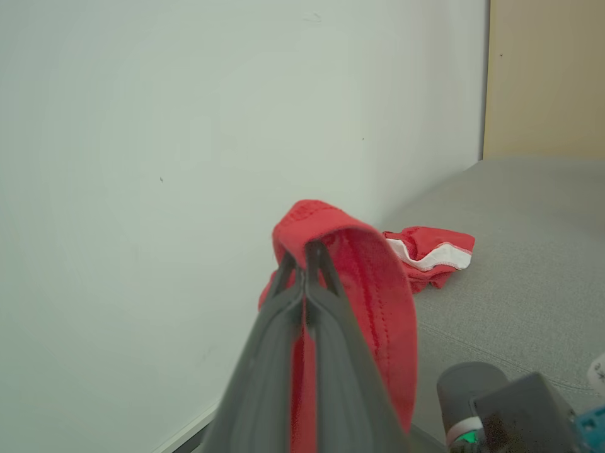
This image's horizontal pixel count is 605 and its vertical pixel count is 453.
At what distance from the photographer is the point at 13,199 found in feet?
1.31

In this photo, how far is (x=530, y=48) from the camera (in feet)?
3.57

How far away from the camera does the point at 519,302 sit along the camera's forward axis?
0.47 metres

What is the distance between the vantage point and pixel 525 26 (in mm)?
1073

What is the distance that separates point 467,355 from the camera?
452mm

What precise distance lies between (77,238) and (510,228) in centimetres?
82.5

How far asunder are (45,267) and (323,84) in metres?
0.66

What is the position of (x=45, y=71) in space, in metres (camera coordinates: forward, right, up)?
(0.395, -0.338, 0.206)

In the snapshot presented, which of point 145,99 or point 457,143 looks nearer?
point 145,99

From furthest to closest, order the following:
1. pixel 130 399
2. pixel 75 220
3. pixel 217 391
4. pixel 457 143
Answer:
pixel 457 143 > pixel 217 391 > pixel 130 399 > pixel 75 220

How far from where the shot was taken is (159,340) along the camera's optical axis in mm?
584

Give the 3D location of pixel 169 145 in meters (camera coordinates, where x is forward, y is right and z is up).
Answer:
(0.530, -0.227, 0.139)

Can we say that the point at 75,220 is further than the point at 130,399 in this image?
No

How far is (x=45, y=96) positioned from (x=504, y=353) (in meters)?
0.73

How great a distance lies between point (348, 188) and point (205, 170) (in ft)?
1.44

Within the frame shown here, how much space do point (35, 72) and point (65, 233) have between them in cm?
22.1

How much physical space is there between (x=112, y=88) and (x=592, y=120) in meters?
1.40

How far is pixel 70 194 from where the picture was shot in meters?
0.45

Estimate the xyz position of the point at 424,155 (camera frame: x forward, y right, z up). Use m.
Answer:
(1.140, 0.455, 0.263)

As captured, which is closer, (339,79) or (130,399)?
(130,399)

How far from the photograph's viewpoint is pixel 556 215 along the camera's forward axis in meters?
0.69

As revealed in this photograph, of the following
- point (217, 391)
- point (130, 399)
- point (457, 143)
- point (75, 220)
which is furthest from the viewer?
point (457, 143)

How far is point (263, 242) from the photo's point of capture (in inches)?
28.17
